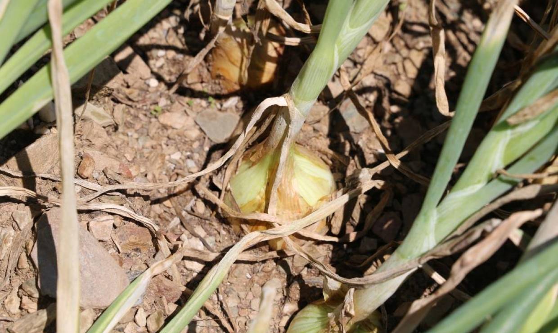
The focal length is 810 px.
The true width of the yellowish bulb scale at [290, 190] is 0.06m.
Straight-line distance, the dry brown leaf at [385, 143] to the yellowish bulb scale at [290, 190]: 0.06m.
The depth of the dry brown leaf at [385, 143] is 0.48m.
